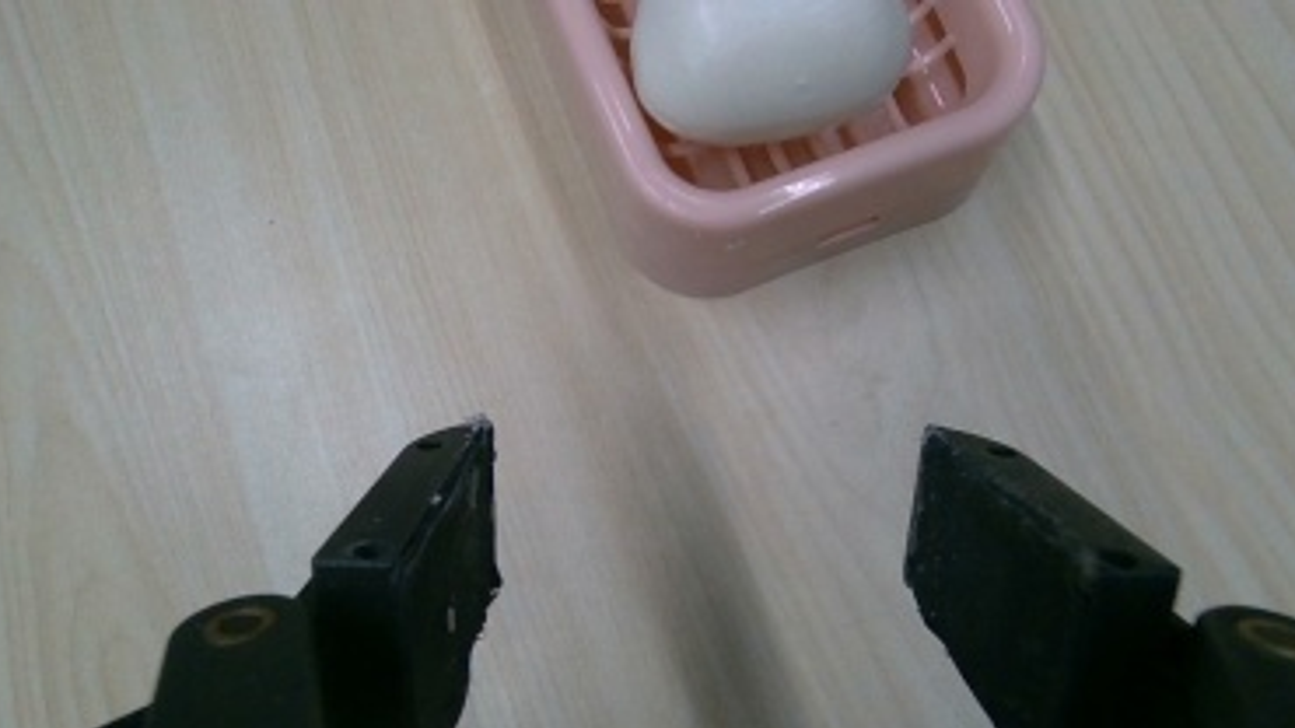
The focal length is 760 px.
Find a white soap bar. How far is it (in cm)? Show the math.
Pixel: (757, 68)
Edge pixels: (635, 73), (901, 73)
Size in pixels = 901 - 635 = 266 px
Actual size ≈ 4.8 cm
Distance = focal length × actual size / size in pixels = 760 × 4.8 / 266 = 13.7 cm
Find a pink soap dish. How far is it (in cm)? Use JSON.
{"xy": [729, 215], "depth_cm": 13.8}
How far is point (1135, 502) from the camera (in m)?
0.159
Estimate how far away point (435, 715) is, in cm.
7.6
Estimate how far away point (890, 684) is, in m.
0.154
